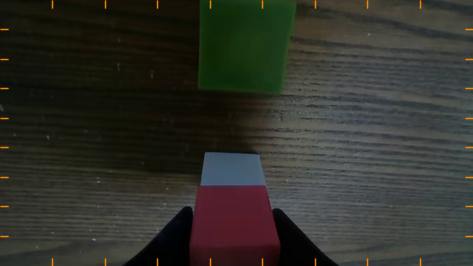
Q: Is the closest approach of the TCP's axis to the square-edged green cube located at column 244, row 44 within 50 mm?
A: no
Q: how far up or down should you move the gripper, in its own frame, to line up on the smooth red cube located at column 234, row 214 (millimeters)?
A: up by 19
